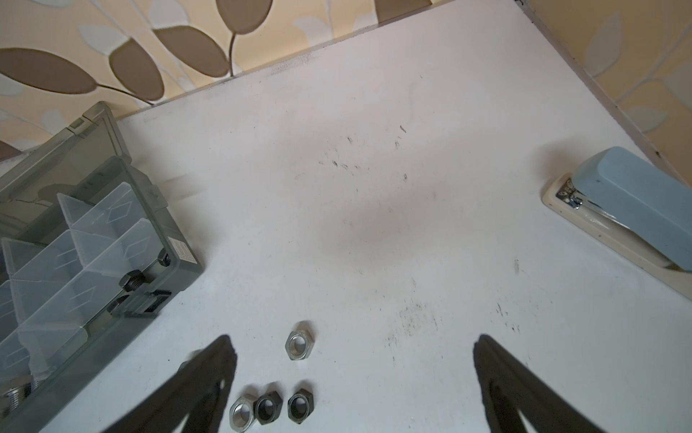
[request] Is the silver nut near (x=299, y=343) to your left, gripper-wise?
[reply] Yes
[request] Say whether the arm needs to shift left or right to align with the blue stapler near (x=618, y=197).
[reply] Looks like right.
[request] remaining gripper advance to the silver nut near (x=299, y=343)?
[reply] Still 4.0 inches.
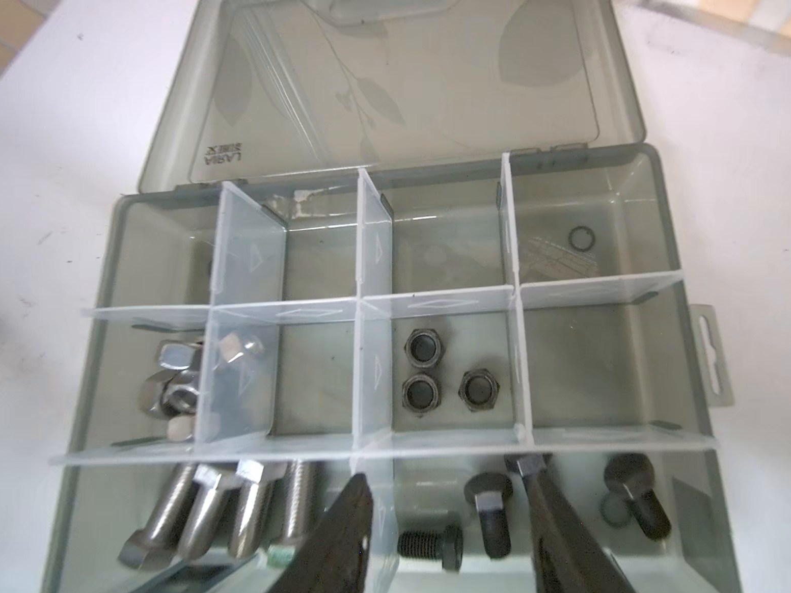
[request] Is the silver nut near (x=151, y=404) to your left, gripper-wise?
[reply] Yes
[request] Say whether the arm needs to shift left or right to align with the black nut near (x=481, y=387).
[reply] Looks like right.
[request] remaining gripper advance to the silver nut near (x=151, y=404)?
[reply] Still 3.2 inches.
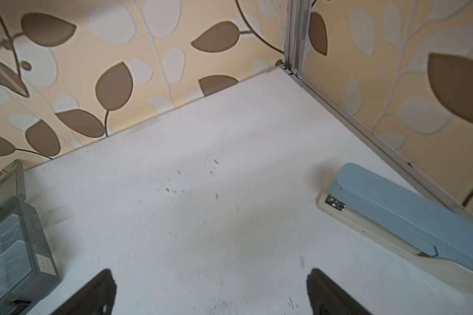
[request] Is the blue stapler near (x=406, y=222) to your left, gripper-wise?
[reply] No
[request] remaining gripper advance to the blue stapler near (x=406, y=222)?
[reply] Still 3.4 inches.
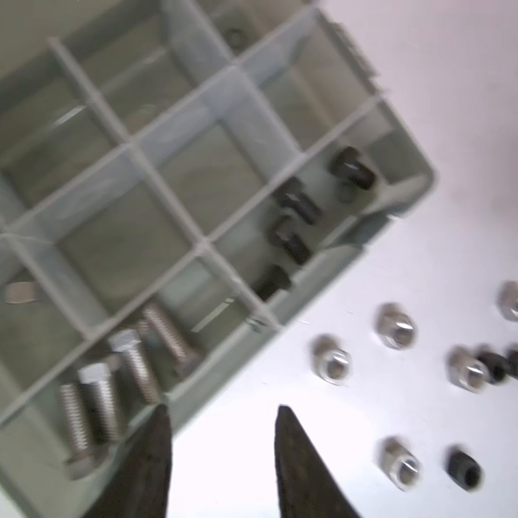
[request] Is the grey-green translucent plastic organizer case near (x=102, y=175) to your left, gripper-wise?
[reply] Yes
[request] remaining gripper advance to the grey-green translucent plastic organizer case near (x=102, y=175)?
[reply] Still 3.8 inches.
